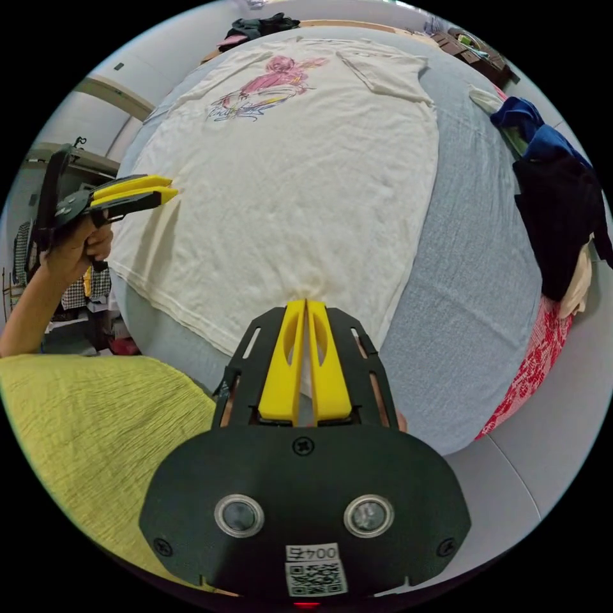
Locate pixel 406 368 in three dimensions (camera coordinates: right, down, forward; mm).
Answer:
(118, 68, 188)

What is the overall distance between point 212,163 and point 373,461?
352 millimetres

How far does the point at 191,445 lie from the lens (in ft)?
0.134

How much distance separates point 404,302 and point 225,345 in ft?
0.745

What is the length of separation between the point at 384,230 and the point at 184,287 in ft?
0.889

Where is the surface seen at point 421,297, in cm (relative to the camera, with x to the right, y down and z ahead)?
(12.7, -1.6, 17.6)

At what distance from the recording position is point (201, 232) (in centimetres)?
20.8

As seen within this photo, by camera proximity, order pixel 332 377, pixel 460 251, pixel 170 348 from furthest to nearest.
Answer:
pixel 170 348 → pixel 460 251 → pixel 332 377

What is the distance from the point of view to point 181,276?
0.723ft

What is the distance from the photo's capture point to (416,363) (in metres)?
0.186

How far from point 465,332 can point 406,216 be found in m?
0.159

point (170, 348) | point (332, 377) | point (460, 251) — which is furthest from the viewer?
point (170, 348)

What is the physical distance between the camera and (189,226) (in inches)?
8.27

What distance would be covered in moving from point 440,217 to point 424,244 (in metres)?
0.044

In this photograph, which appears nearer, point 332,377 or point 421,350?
point 332,377

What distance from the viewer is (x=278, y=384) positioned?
69 millimetres

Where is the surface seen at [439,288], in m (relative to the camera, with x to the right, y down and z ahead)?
(0.151, -0.026, 0.171)

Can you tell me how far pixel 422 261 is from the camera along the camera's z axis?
0.171 meters

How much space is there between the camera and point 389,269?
17.5 cm

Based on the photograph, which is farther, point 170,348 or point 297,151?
point 170,348

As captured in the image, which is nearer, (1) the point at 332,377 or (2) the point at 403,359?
(1) the point at 332,377

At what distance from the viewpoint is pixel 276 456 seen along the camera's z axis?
0.138 ft

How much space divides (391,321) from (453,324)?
3.28 inches
